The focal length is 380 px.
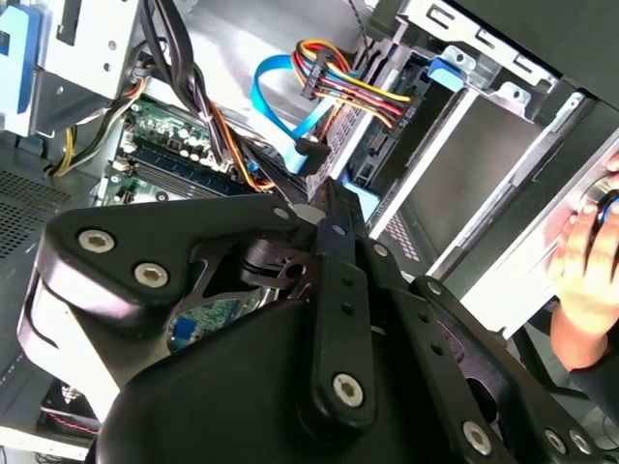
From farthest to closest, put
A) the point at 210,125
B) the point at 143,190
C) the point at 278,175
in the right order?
1. the point at 143,190
2. the point at 278,175
3. the point at 210,125

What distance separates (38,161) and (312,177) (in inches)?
10.25

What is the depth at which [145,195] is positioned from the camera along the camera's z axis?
1.194 ft

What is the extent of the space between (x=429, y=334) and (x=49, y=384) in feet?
1.229

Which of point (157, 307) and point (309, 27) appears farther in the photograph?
point (309, 27)

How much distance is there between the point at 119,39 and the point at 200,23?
0.163m

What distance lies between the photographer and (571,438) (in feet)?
0.267

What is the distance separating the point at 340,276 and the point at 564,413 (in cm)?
6.1

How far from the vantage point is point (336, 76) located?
18.4 cm

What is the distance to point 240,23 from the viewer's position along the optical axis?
304 millimetres

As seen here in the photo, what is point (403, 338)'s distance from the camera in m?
0.087

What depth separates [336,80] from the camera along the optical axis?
0.609 feet

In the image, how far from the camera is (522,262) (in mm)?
443

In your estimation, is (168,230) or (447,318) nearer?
(168,230)

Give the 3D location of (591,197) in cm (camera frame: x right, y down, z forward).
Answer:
(29.2, -3.3, 39.1)

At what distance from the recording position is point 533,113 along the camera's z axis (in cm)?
18.5

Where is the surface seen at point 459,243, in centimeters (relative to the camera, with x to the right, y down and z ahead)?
(8.7, 0.8, 21.8)

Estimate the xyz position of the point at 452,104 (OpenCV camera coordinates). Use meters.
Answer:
(0.073, -0.064, 0.194)

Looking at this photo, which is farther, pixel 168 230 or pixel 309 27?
pixel 309 27

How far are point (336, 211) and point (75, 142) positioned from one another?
0.301 meters

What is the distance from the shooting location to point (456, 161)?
0.948ft

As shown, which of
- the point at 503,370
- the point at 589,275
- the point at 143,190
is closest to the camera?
the point at 503,370

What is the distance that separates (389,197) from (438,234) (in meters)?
0.080
